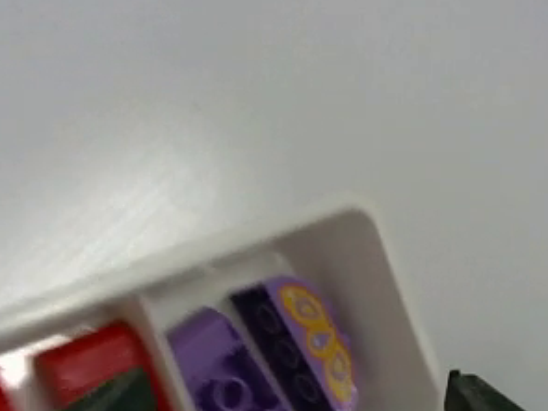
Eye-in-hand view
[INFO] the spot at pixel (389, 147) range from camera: 36.1 cm
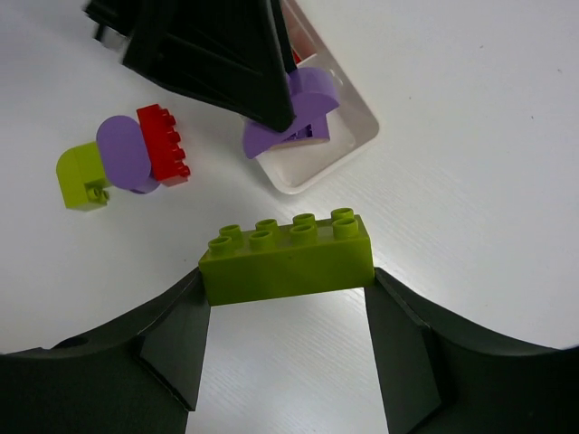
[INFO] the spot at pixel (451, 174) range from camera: 32.9 cm
